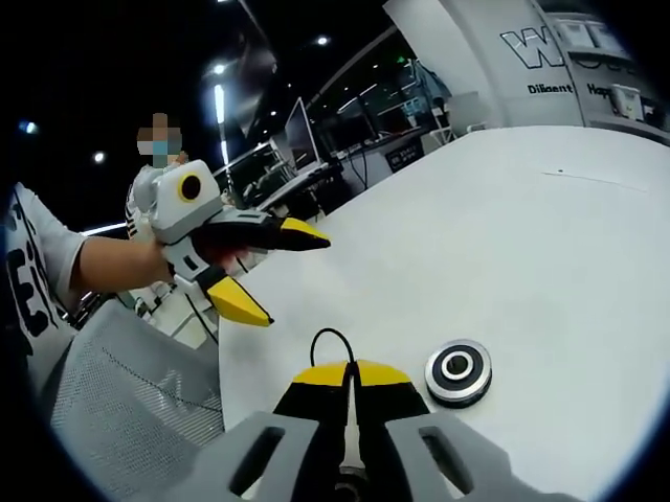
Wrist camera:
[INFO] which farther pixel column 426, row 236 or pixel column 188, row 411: Pixel column 426, row 236
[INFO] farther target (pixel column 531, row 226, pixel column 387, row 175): Pixel column 387, row 175
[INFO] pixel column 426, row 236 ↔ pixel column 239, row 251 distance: 22.7 cm
